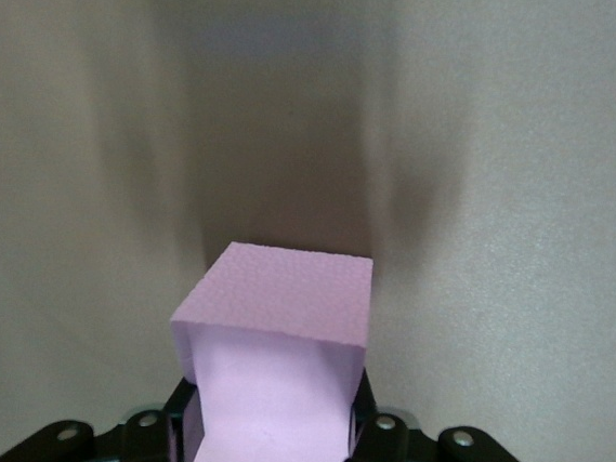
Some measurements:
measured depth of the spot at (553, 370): 6.6 in.
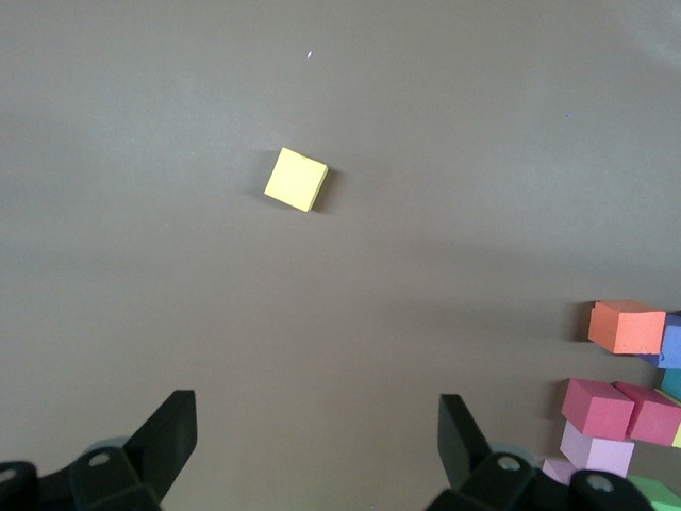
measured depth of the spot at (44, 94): 21.9 in.
